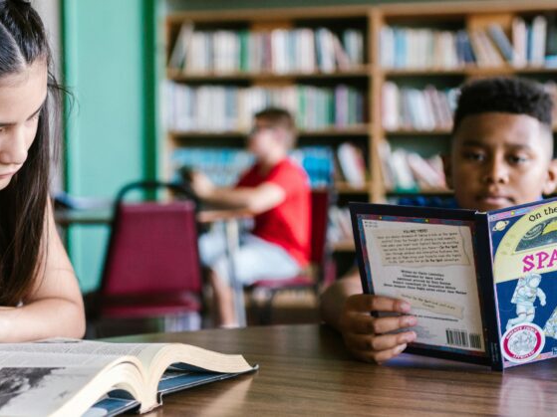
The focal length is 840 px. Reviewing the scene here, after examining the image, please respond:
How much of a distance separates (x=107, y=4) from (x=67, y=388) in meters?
4.65

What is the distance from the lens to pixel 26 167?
3.80 feet

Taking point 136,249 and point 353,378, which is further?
point 136,249

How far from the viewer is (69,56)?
191 inches

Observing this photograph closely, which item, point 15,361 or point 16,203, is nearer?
point 15,361

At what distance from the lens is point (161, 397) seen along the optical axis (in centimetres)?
84

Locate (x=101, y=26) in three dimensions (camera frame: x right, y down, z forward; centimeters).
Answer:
(-108, -111, 502)

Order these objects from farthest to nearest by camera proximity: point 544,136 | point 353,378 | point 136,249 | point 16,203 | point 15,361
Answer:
point 136,249, point 544,136, point 16,203, point 353,378, point 15,361

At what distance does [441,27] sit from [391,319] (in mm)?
4342

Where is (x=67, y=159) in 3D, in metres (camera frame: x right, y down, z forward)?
(-1.21, -0.28, 4.73)

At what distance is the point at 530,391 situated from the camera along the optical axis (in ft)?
3.06

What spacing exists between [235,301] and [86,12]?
235 centimetres

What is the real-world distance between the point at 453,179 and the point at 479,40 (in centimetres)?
344

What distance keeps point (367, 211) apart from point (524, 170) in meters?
0.67

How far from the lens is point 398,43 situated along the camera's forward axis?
493 cm

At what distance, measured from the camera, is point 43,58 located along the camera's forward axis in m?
1.05

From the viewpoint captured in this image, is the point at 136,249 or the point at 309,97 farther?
the point at 309,97

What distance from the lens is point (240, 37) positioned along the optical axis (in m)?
5.02

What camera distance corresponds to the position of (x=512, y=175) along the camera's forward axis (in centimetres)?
159

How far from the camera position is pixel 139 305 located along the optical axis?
2748mm

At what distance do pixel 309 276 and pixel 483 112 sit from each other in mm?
3210

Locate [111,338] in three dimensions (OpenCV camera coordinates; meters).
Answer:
(-0.23, 0.18, 1.16)

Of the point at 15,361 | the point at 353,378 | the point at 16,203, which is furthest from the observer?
the point at 16,203
